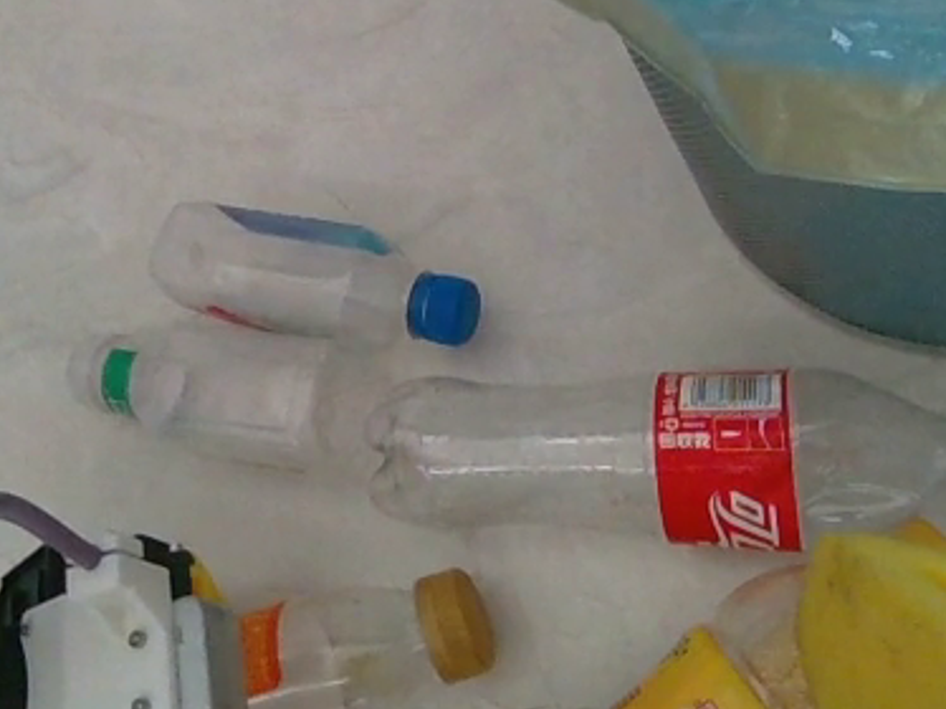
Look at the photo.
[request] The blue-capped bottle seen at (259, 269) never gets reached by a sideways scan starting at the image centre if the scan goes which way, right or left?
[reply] right
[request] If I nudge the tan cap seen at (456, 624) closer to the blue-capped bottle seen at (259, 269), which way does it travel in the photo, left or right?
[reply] left
